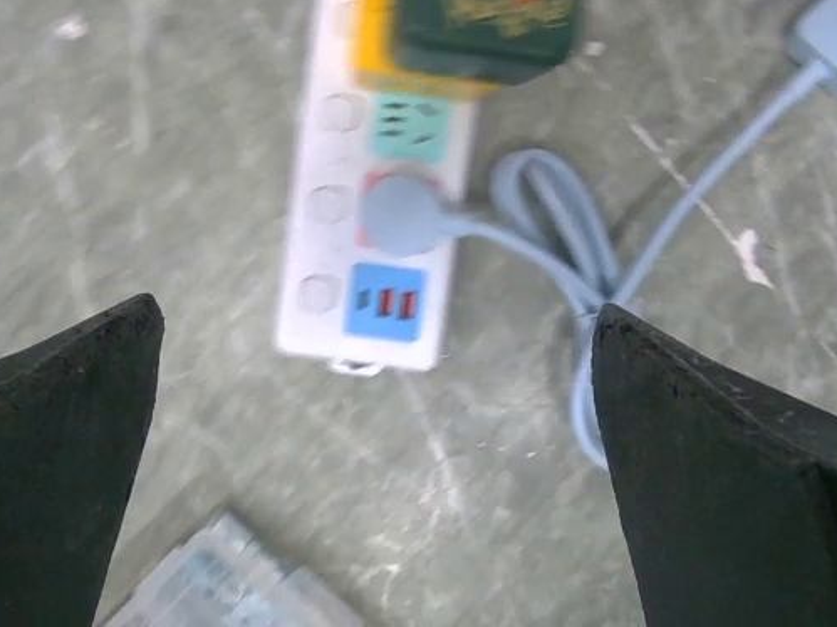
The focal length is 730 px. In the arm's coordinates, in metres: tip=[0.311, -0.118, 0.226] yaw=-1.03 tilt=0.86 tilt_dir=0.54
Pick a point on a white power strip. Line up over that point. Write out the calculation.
White power strip: pixel (361, 299)
Going straight down, the gripper lands at: (390, 256)
Offset right in the image ≈ -0.013 m
Offset up in the image ≈ -0.021 m
Image right, in the arm's axes = (cos(yaw), sin(yaw)) = (cos(-1.03), sin(-1.03)) = (0.515, -0.857)
Image up, in the arm's axes = (-sin(yaw), cos(yaw)) = (0.857, 0.515)
Move = offset right * image right + offset up * image up = -0.013 * (0.515, -0.857) + (-0.021) * (0.857, 0.515) = (-0.025, 0.000) m
Target = tip + move = (0.311, -0.118) + (-0.025, 0.000) = (0.286, -0.118) m
Length of the move = sqrt((-0.025)^2 + 0.000^2) = 0.025 m
Already lined up (within 0.02 m)? 0.025 >= 0.02, so no
